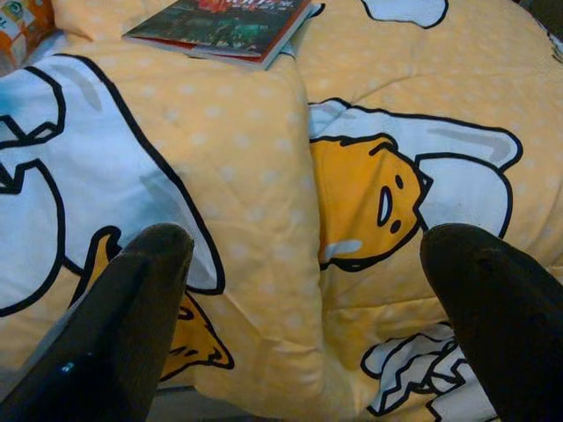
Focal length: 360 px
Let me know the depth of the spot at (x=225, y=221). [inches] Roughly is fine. About 9 inches.
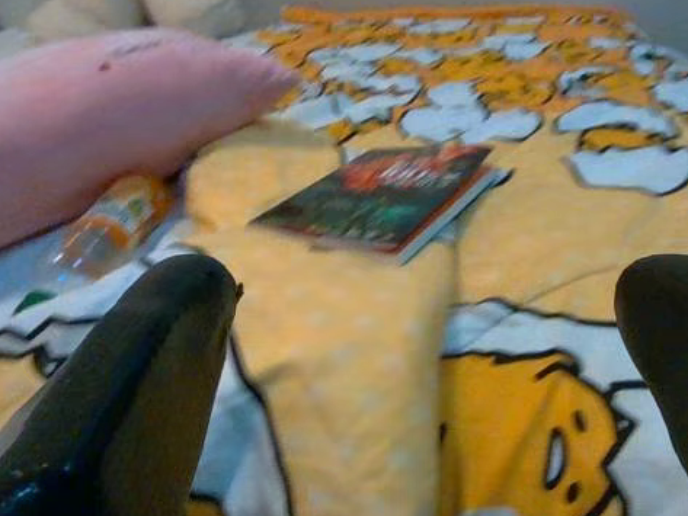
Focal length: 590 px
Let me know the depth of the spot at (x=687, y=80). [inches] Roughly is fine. About 31 inches.
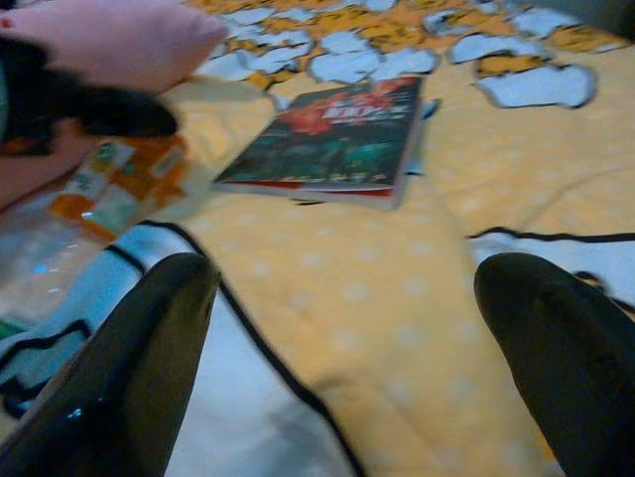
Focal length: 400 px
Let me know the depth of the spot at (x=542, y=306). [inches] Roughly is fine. About 3 inches.
